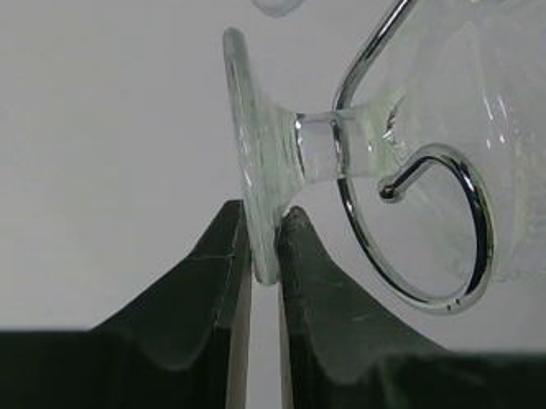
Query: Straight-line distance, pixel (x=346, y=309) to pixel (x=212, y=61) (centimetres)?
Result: around 38 centimetres
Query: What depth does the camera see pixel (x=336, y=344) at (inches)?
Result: around 3 inches
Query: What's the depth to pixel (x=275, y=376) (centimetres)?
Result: around 61 centimetres
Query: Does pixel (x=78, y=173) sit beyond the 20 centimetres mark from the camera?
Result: yes
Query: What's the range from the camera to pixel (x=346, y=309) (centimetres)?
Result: around 9 centimetres
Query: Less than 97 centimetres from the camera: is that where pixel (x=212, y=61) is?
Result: yes
